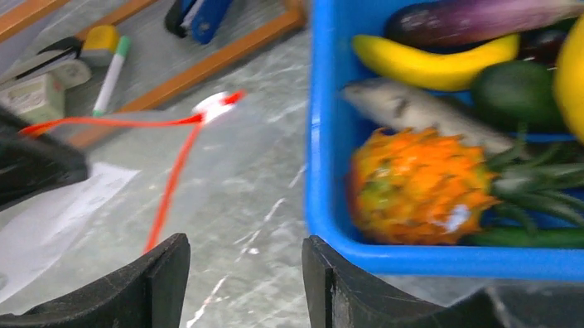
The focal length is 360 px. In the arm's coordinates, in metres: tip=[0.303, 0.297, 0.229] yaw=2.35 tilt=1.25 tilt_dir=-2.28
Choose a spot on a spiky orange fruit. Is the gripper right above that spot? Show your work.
Spiky orange fruit: pixel (421, 177)
Spot straight below the gripper: (307, 295)
Gap right in the picture ≈ 0.095 m
Gap up in the picture ≈ 0.066 m
Picture right, in the arm's axes = (cos(yaw), sin(yaw)) = (cos(2.35), sin(2.35)) = (-0.703, 0.711)
Picture up, in the arm's axes = (-sin(yaw), cos(yaw)) = (-0.711, -0.703)
Move = gap right · picture right + gap up · picture up = 0.095 · (-0.703, 0.711) + 0.066 · (-0.711, -0.703) = (-0.114, 0.021) m
Target = tip + move = (0.303, 0.297) + (-0.114, 0.021) = (0.189, 0.318) m
Length of the move = √((-0.114)² + 0.021²) = 0.116 m
Lined up (within 0.02 m)? 0.116 ≥ 0.02, so no
